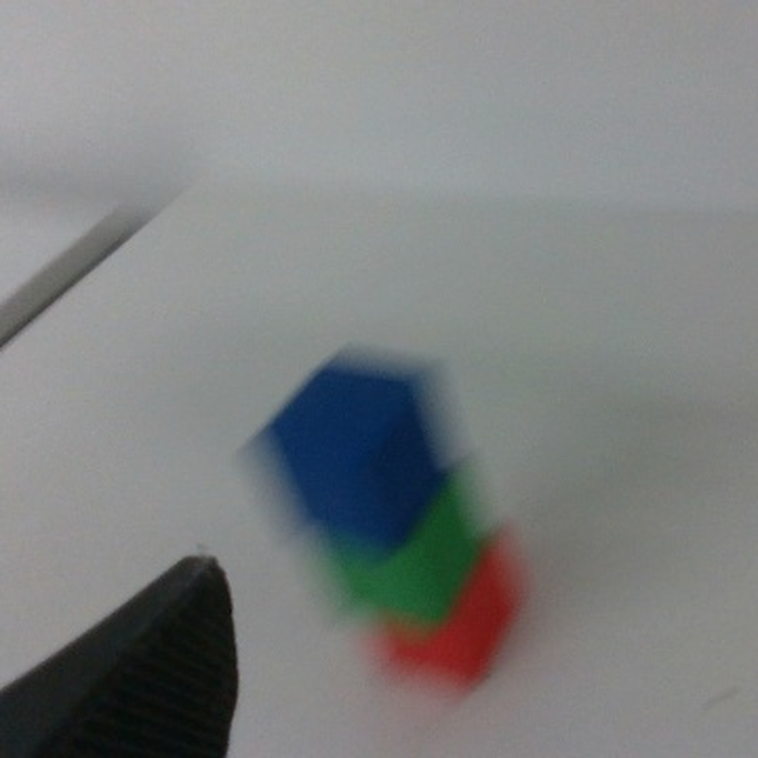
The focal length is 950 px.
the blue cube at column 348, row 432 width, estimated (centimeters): 6
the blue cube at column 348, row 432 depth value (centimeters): 34
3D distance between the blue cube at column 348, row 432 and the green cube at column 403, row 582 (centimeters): 8
